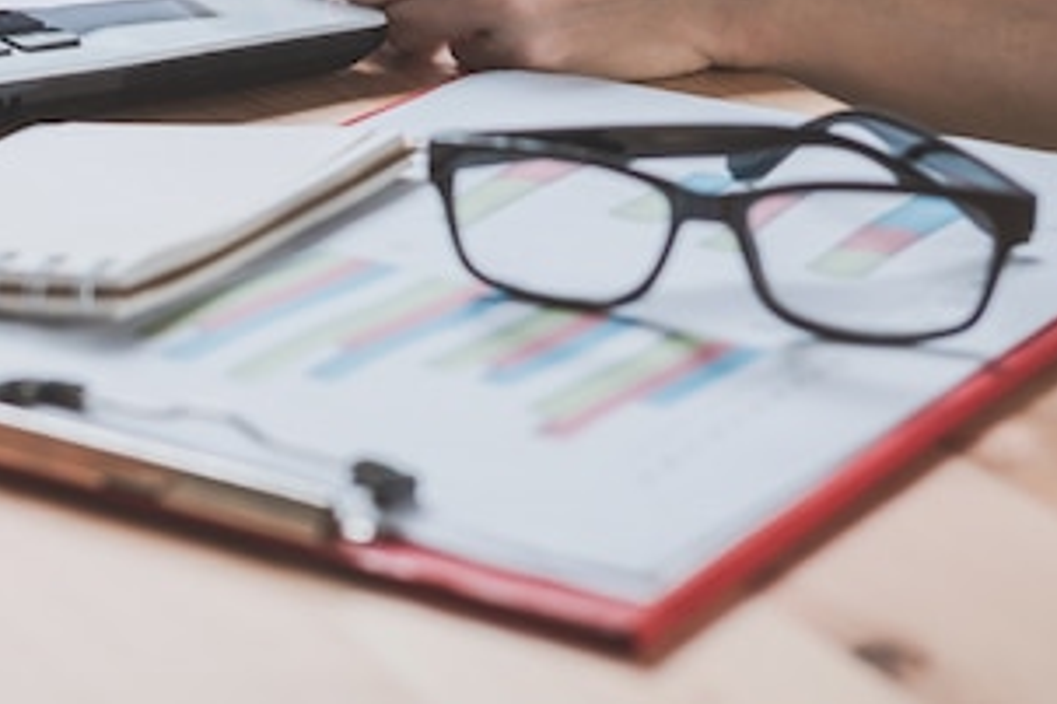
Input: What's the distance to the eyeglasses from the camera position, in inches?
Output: 40.2
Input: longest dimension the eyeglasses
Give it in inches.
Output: 5.7
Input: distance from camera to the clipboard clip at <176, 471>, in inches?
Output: 34.7
